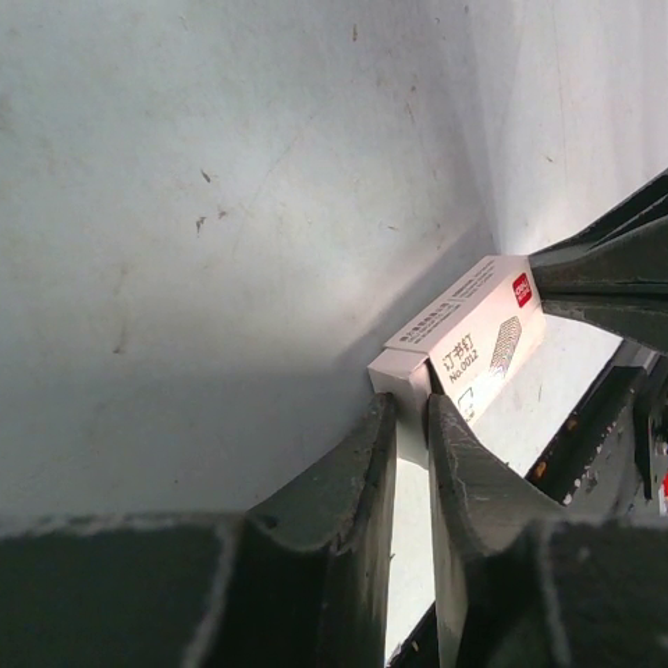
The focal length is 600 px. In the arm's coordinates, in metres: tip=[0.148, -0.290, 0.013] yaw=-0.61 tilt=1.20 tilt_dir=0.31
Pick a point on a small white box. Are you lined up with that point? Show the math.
Small white box: at (471, 334)
Spot straight below the gripper: (379, 404)
Gap right in the picture ~ 0.018 m
Gap up in the picture ~ 0.018 m
Picture right, in the arm's axes = (cos(yaw), sin(yaw)) = (cos(-0.61), sin(-0.61)) = (0.820, -0.573)
Picture up, in the arm's axes = (-sin(yaw), cos(yaw)) = (0.573, 0.820)
Move = gap right * picture right + gap up * picture up = 0.018 * (0.820, -0.573) + 0.018 * (0.573, 0.820) = (0.025, 0.004) m
New position = tip + move = (0.148, -0.290) + (0.025, 0.004) = (0.173, -0.286) m
Length of the move = sqrt(0.025**2 + 0.004**2) = 0.025 m
Lined up (within 0.02 m)? 0.025 >= 0.02, so no
